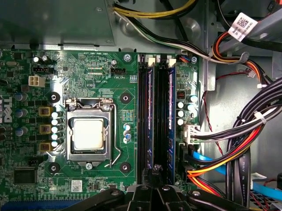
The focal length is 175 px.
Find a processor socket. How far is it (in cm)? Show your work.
Location: (88, 134)
Edge pixels: (87, 118), (87, 149)
Size in the image = 149 - 118 = 31 px
Real size: about 3.2 cm
Distance = focal length * real size / size in the image = 175 * 3.2 / 31 = 18.1 cm
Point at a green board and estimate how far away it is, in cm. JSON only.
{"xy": [88, 70], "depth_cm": 18.5}
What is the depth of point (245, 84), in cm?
21.5
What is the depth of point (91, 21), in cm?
13.8
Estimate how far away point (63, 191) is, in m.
0.18
